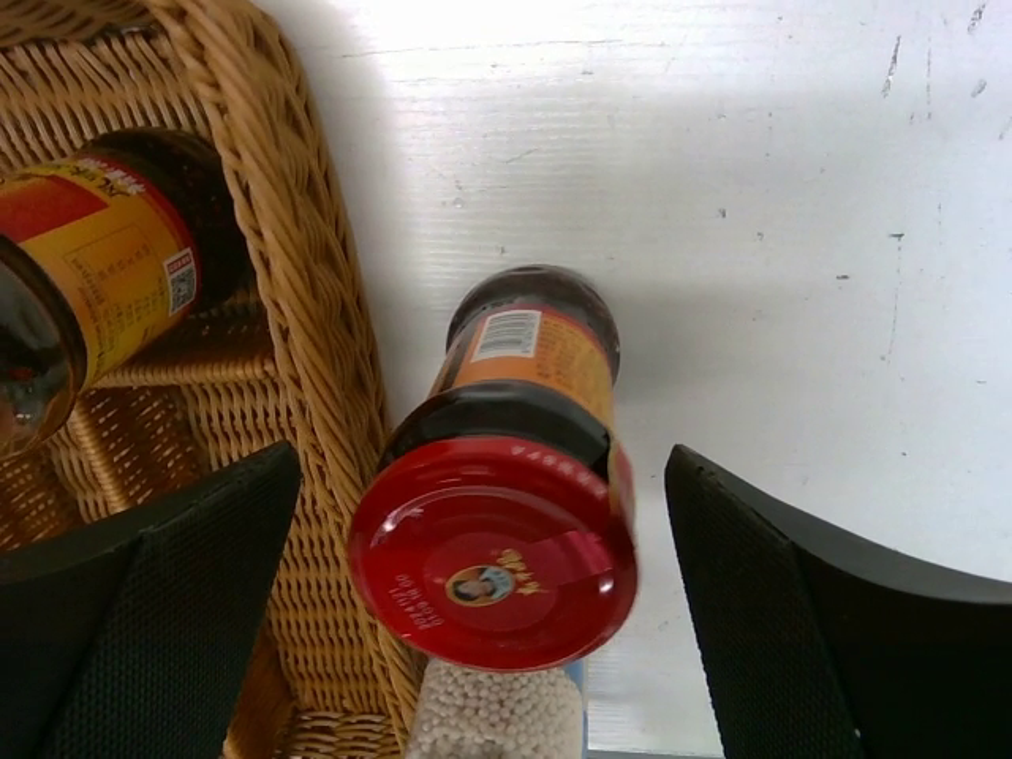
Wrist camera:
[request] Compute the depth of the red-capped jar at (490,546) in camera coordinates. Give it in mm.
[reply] Estimated at 132 mm.
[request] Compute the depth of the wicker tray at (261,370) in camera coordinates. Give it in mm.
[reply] Estimated at 206 mm.
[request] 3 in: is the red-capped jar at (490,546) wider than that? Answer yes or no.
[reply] No.
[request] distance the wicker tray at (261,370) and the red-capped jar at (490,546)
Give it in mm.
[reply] Close to 114 mm.
